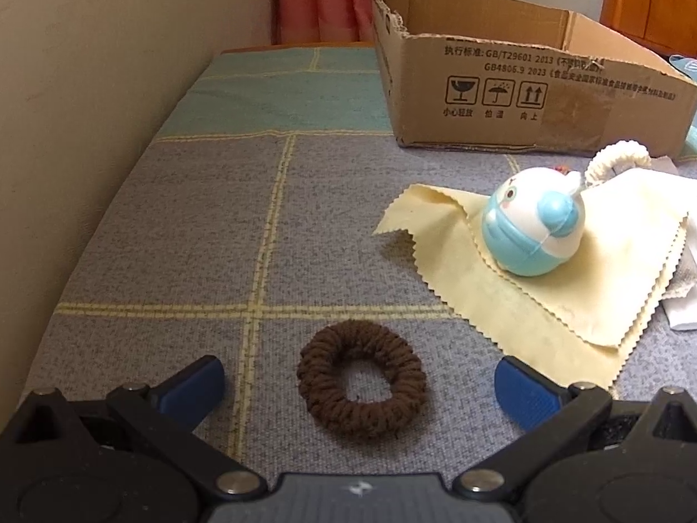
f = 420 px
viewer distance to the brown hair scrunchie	146 millimetres.
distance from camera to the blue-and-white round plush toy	155 millimetres.
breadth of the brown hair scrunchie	41 millimetres.
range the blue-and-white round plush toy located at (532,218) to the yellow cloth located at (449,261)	45 millimetres.
